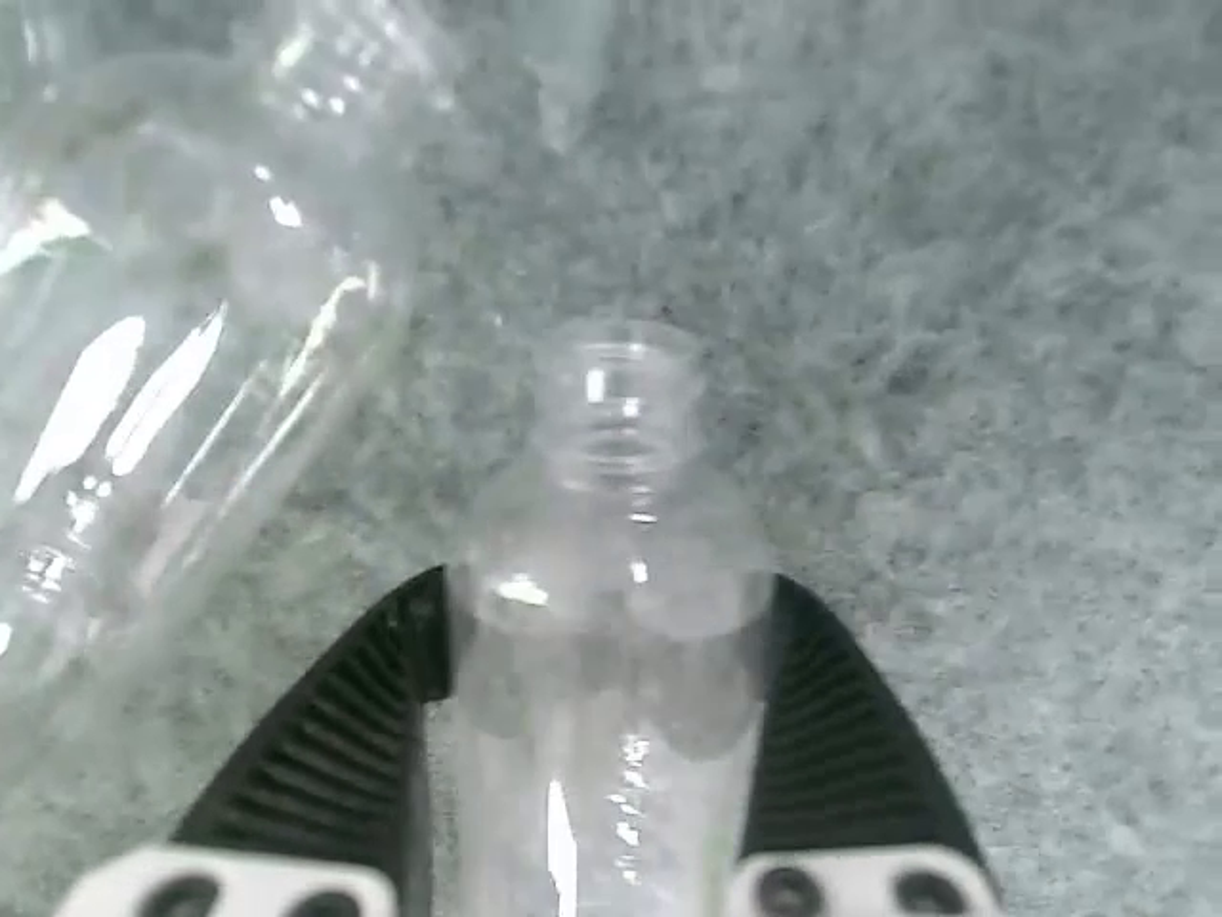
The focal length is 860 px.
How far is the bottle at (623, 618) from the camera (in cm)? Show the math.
True size ≈ 4.2 cm
Endpoints: (455, 618), (766, 618)
Size in pixels = 766 - 455 = 311 px
Distance = focal length × true size / size in pixels = 860 × 4.2 / 311 = 11.6 cm
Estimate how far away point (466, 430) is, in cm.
12.2
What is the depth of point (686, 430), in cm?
11.5
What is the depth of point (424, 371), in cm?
11.9
